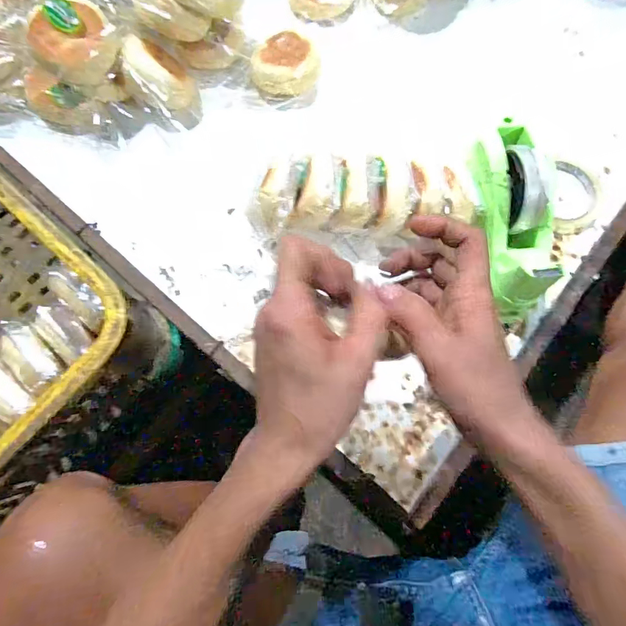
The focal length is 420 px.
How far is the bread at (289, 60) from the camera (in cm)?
54.4
